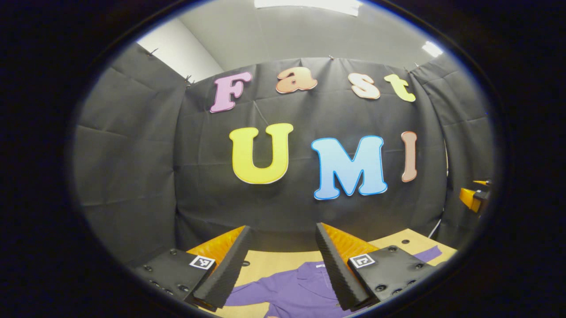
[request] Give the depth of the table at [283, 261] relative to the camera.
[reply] 0.564 m
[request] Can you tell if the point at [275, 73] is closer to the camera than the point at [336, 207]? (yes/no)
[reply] no
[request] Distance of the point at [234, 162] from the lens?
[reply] 0.774 m
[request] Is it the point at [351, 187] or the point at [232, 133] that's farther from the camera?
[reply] the point at [232, 133]
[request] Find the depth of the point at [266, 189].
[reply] 0.711 m
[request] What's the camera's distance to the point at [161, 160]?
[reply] 0.743 m
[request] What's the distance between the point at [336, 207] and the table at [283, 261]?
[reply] 0.427 m
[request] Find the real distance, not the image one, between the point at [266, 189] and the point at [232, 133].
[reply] 0.436 m
